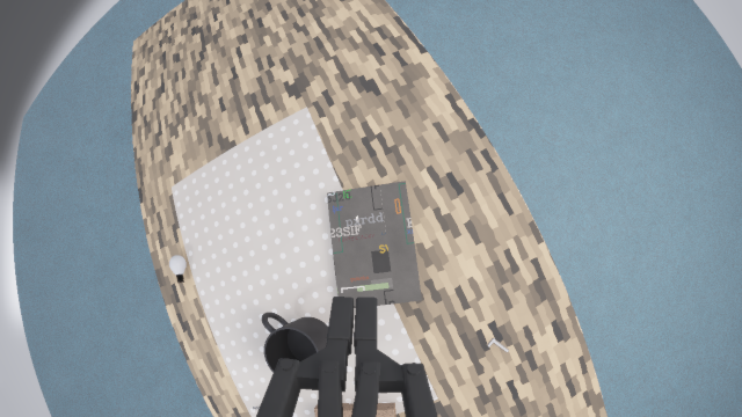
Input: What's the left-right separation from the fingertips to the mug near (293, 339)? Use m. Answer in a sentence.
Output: The left/right gap between the gripper fingers and the mug near (293, 339) measures 0.130 m to the left.
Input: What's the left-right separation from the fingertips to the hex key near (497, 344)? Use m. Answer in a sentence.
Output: The left/right gap between the gripper fingers and the hex key near (497, 344) measures 0.215 m to the right.
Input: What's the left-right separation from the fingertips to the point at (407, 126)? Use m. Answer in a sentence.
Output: The left/right gap between the gripper fingers and the point at (407, 126) measures 0.067 m to the right.
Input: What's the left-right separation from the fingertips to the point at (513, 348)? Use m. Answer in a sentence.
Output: The left/right gap between the gripper fingers and the point at (513, 348) measures 0.245 m to the right.
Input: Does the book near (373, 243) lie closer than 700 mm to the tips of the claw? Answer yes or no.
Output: Yes
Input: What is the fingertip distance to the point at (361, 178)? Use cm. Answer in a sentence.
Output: Distance from the claw tips to the point at (361, 178) is estimated at 40.4 cm.
